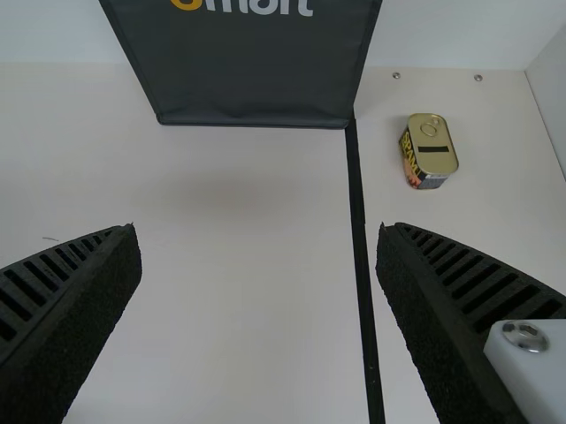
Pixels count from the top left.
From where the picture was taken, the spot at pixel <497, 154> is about 0.519 m away.
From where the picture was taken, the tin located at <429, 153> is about 0.462 m away.
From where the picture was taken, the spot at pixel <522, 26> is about 0.521 m away.
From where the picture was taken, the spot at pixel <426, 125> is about 0.482 m away.
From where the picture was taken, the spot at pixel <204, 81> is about 0.455 m away.
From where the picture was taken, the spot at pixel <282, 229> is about 0.461 m away.
